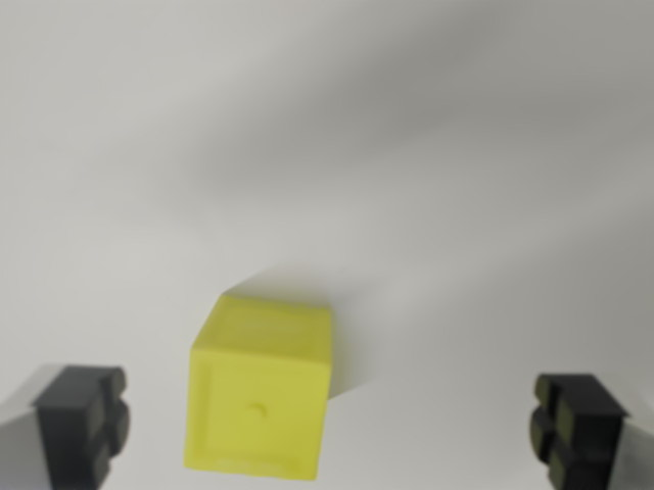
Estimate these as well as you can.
### Who is nearer to the camera, the spot at pixel <49, 104> or the spot at pixel <134, 437>?
The spot at pixel <49, 104>.

### What's the distance to the spot at pixel <543, 288> from the camera position? Roughly is fine. Write numbers in words.
Two hundred forty-three millimetres.

### need distance the spot at pixel <450, 292> to the spot at pixel <550, 166>
Roughly is fine. Write numbers in words.
Seventy-one millimetres.

